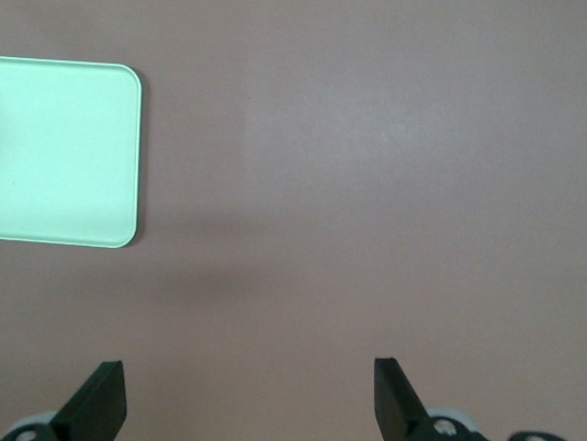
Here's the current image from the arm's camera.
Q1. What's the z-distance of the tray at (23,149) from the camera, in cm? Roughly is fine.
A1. ~61 centimeters

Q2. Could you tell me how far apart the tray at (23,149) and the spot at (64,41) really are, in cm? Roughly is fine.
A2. ~17 centimeters

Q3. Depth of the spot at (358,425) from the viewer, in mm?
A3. ~667 millimeters

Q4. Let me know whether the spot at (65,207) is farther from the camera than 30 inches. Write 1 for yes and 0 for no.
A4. 0

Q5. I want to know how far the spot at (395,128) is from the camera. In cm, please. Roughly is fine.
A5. ~61 centimeters

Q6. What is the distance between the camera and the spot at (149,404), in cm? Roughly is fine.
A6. ~66 centimeters

